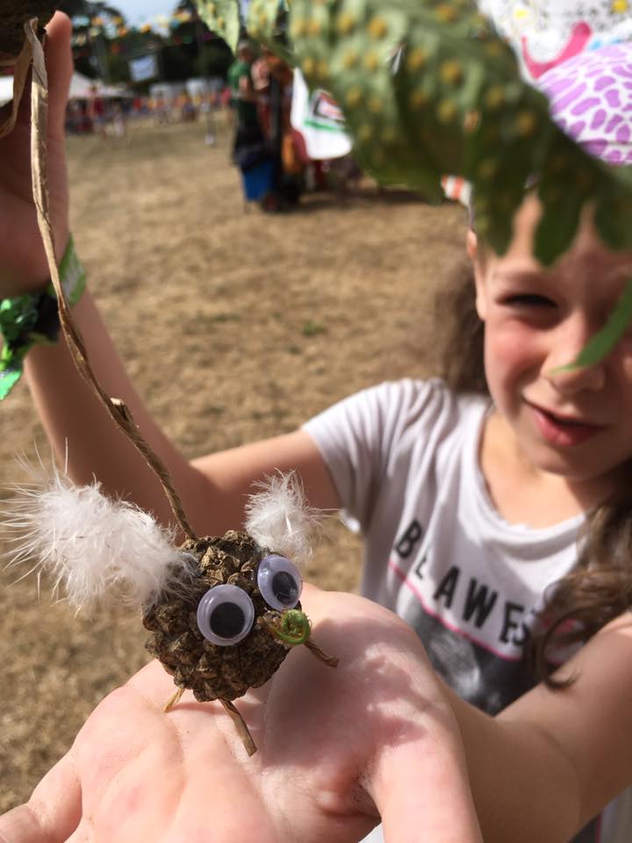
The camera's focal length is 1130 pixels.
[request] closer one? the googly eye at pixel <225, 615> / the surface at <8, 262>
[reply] the googly eye at pixel <225, 615>
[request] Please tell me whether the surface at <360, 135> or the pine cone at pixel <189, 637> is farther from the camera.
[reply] the pine cone at pixel <189, 637>
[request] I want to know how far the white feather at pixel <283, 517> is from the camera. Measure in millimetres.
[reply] 294 mm
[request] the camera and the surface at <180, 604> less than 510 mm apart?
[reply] yes
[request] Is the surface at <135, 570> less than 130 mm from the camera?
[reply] no
